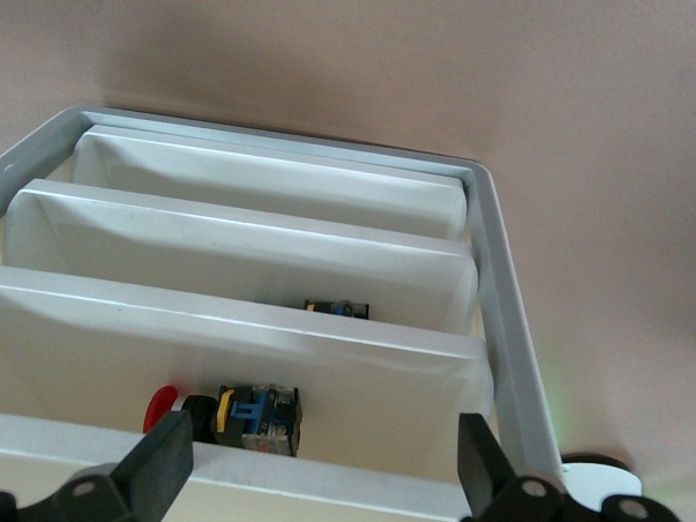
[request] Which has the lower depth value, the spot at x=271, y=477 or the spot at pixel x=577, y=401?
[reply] spot at x=271, y=477
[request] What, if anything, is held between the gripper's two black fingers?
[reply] Nothing is held between the gripper's fingers.
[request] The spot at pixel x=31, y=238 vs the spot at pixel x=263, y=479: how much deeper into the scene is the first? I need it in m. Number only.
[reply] 0.100
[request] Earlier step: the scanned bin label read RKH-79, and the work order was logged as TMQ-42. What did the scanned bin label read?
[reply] RKH-79
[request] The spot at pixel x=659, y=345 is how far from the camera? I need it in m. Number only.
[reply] 0.395
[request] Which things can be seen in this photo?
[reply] There are white bins in a grey frame, small black devices with blue and yellow parts, a red round part, black gripper fingers and a plain brownish surface.
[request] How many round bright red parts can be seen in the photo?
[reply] Just one
